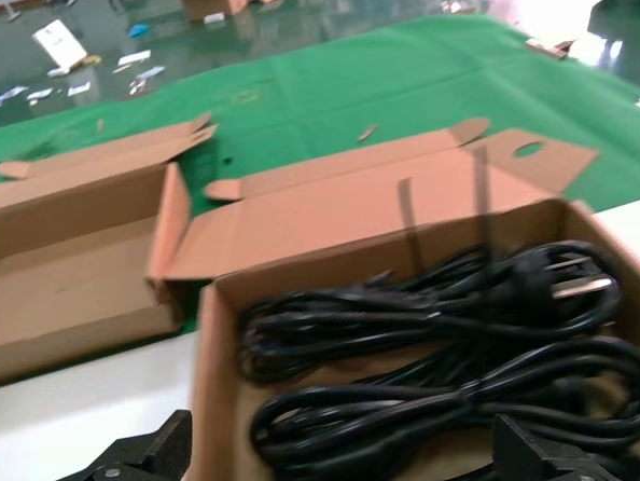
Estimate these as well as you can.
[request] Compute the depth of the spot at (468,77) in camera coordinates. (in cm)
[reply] around 56.6 centimetres
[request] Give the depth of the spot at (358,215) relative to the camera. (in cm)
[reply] around 32.8 centimetres
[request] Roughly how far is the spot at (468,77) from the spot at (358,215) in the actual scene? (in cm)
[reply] around 35.3 centimetres
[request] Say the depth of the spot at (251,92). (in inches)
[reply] around 25.9 inches
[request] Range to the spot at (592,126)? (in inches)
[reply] around 17.1 inches
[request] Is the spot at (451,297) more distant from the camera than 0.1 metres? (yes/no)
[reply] yes
